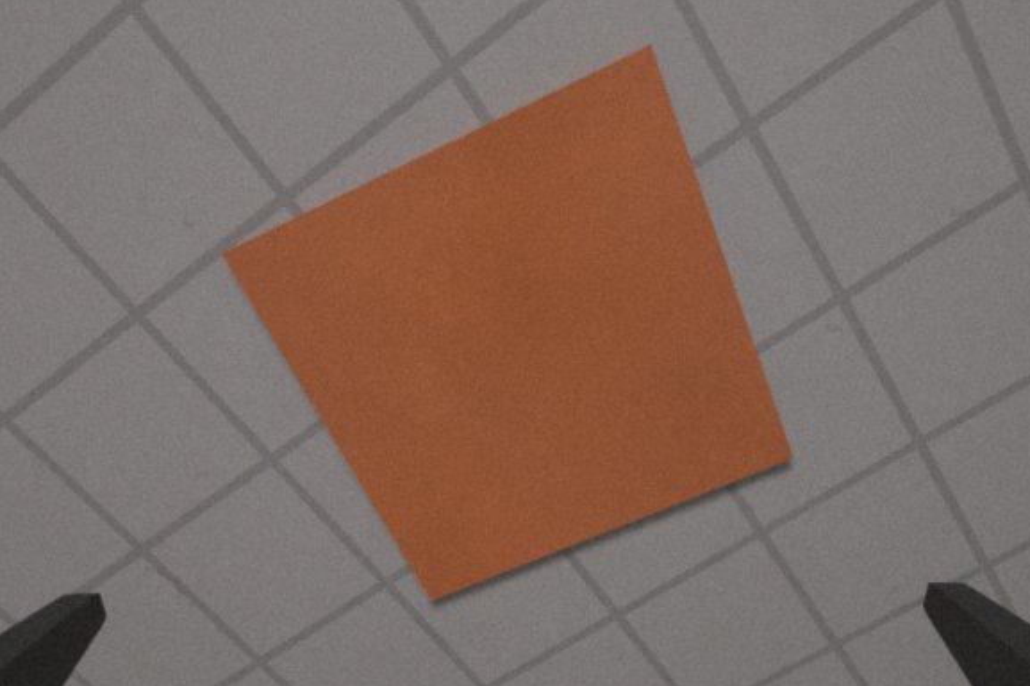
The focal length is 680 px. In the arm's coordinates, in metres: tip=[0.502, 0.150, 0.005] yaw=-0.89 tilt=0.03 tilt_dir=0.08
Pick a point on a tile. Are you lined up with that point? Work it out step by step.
Tile: pixel (523, 331)
Spot straight below the gripper: (514, 391)
Error right in the image ≈ 0.003 m
Error up in the image ≈ 0.015 m
Image right, in the arm's axes = (cos(yaw), sin(yaw)) = (cos(-0.89), sin(-0.89)) = (0.629, -0.777)
Image up, in the arm's axes = (-sin(yaw), cos(yaw)) = (0.777, 0.629)
Move = error right * image right + error up * image up = 0.003 * (0.629, -0.777) + 0.015 * (0.777, 0.629) = (0.014, 0.007) m
New position = tip + move = (0.502, 0.150) + (0.014, 0.007) = (0.516, 0.157) m
Length of the move = sqrt(0.014^2 + 0.007^2) = 0.016 m
Lined up (within 0.02 m)? 0.016 < 0.02, so yes
